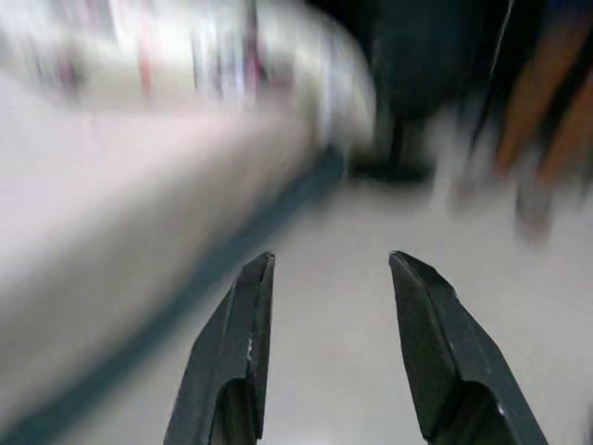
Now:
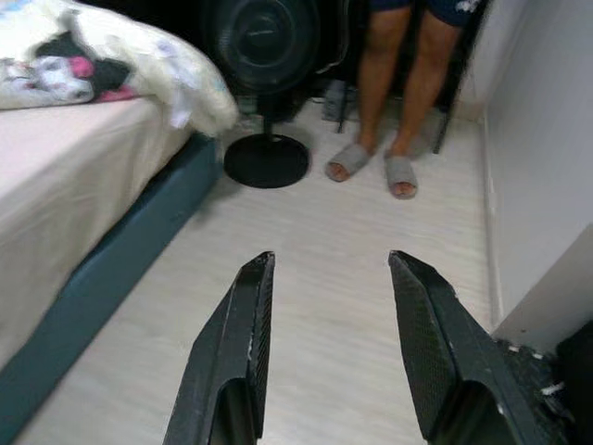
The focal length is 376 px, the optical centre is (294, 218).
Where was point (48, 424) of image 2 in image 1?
[172, 361]
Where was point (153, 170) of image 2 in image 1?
[295, 164]
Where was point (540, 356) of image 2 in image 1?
out of view
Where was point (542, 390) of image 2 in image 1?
out of view
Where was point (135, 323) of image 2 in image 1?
hidden
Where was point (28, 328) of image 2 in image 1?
[179, 277]
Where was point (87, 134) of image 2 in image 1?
[255, 125]
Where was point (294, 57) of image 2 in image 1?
[443, 78]
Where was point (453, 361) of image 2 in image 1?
on the gripper
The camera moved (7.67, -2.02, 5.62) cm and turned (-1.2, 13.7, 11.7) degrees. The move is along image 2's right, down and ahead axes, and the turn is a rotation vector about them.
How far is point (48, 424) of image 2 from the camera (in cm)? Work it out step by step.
Same point in image 1: (172, 361)
Lens distortion: small
With the camera's turn undone = (172, 361) rotated by (1.2, -13.7, -11.7) degrees = (100, 400)
Shift in x = 100 - 48 = 52 px
Pixels from centre = 100 - 294 = -194 px
Depth = (focal length × move right - pixels from centre × move ahead) / shift = (376 × 7.67 - (-194) × 5.62) / 52 = (2883.92 - (-1090.28)) / 52 = 3974.2 / 52 = 76.4 cm
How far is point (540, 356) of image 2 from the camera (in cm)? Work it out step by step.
Same point in image 1: out of view, so can't triangulate
Depth ≈ 88.6 cm
